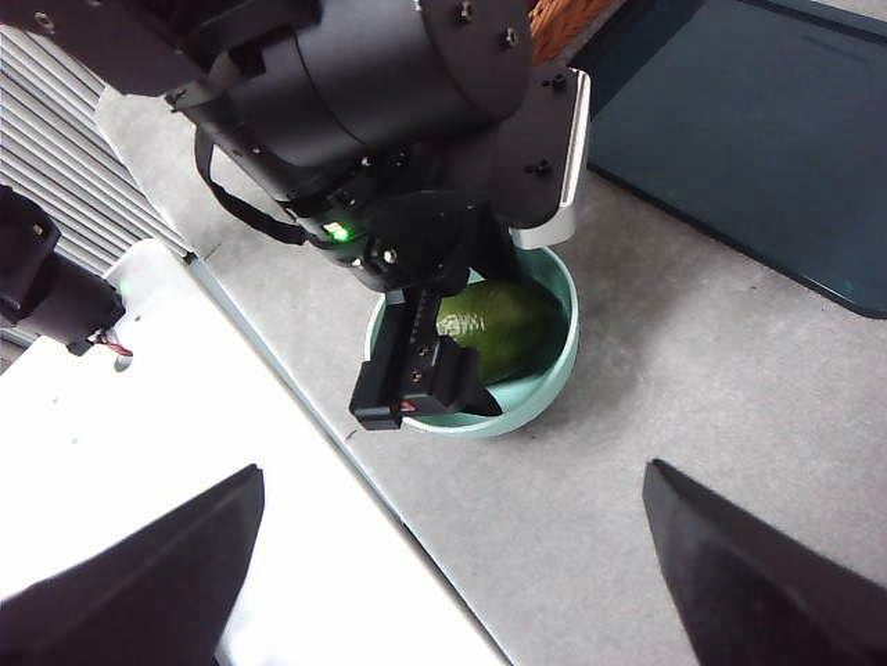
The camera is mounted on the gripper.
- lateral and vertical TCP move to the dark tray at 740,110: right 17.2 centimeters / up 5.9 centimeters
